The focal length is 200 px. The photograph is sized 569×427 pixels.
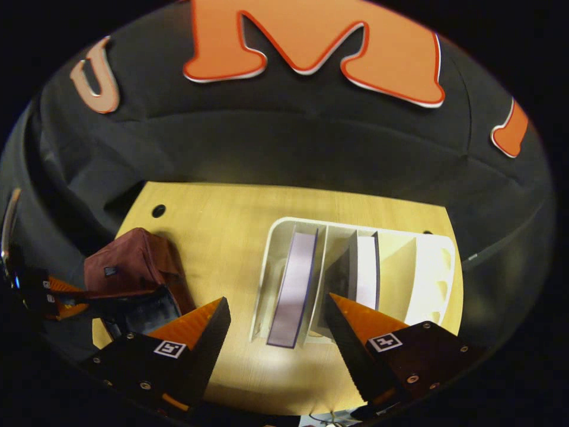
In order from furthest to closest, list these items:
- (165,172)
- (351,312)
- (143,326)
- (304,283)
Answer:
(165,172) → (143,326) → (304,283) → (351,312)

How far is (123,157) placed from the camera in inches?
16.53

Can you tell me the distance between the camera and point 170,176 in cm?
51.4

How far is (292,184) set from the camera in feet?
1.710

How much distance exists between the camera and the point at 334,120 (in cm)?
25.8

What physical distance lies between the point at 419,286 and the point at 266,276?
26.8 cm

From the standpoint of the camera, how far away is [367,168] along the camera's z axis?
37.6 cm

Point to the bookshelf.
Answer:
(274, 248)

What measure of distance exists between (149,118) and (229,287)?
1.514ft

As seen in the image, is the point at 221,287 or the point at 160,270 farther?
the point at 221,287

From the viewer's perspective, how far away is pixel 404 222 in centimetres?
50.0

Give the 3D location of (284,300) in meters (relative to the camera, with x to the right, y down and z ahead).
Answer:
(0.002, 0.101, 0.177)

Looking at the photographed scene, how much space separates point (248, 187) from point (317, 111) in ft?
1.218

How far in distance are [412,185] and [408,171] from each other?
89 millimetres

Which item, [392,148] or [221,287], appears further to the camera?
[221,287]

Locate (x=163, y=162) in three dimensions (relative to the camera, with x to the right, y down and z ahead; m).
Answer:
(-0.331, -0.163, 0.434)

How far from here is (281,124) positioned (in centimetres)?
28.6

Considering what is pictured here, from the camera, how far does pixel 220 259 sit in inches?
17.14
